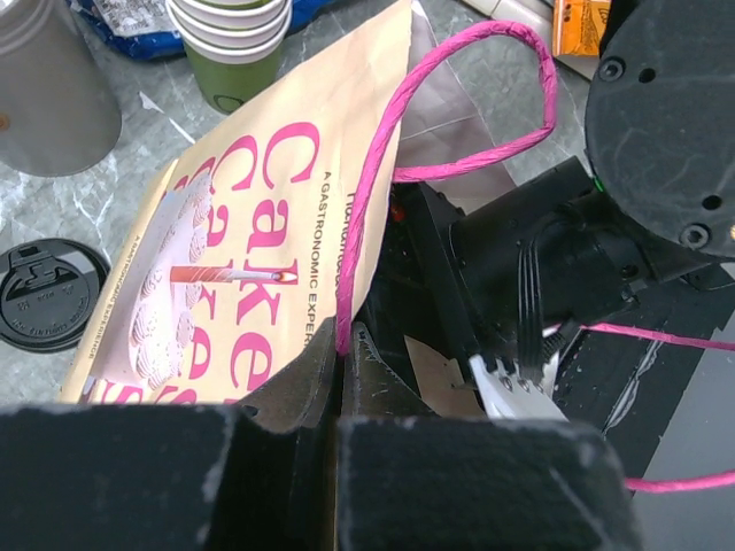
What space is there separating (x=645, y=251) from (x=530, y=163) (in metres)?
0.368

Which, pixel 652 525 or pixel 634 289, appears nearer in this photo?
pixel 634 289

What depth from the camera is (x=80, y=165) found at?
372mm

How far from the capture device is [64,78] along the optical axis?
11.88 inches

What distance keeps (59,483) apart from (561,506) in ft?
0.113

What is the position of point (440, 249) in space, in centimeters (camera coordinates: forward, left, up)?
(17.0, -2.8, 1.1)

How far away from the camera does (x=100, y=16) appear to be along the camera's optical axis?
365 mm

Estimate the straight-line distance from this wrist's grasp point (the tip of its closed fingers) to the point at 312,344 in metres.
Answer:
0.032

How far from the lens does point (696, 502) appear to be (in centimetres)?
42.6

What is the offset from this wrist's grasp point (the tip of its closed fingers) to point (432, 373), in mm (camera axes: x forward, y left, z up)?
(21, -31, -18)

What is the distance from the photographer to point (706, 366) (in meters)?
0.466

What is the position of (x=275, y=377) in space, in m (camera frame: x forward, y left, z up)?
(0.095, 0.019, -0.021)

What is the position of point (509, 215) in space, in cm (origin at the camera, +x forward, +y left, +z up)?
(16.7, -5.3, 2.4)

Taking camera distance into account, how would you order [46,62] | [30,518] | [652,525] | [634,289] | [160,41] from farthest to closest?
[652,525] → [160,41] → [46,62] → [634,289] → [30,518]

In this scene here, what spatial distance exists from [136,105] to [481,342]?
15.44 inches

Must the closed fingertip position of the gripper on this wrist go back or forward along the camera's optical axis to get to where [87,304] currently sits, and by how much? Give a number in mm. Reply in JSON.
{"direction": "forward", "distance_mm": 190}

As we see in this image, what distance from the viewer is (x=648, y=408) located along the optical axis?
1.437 ft

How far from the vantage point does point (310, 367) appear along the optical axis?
0.329 ft

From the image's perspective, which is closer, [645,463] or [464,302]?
[464,302]

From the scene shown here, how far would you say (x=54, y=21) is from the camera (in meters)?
0.274

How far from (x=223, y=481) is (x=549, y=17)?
1.944 feet

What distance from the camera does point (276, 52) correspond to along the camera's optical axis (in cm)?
34.9

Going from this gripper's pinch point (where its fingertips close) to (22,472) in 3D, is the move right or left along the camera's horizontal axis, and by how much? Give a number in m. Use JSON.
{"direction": "left", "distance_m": 0.018}

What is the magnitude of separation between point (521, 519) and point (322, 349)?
8.7 cm

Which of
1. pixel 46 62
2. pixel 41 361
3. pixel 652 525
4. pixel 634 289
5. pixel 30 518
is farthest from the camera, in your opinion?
pixel 652 525

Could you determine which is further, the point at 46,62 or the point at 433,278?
the point at 46,62

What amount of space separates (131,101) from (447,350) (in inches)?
14.99
